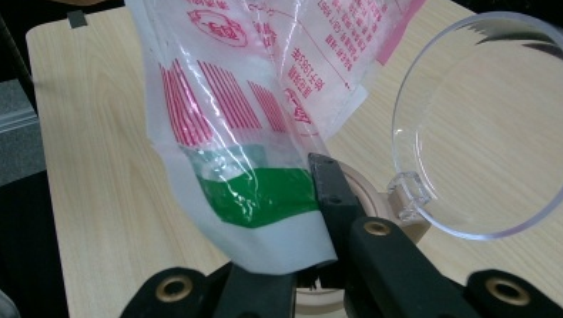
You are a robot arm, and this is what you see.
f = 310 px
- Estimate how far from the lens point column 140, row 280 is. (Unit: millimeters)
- The depth is 219 mm.
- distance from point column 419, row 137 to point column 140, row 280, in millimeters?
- I'd say 205 mm.
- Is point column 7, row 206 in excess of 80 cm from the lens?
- No
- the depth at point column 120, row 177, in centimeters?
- Maybe 27.4 cm.
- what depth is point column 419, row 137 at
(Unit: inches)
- Its depth is about 5.9 in.
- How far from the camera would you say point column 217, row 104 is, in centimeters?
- That's 7.0 cm.
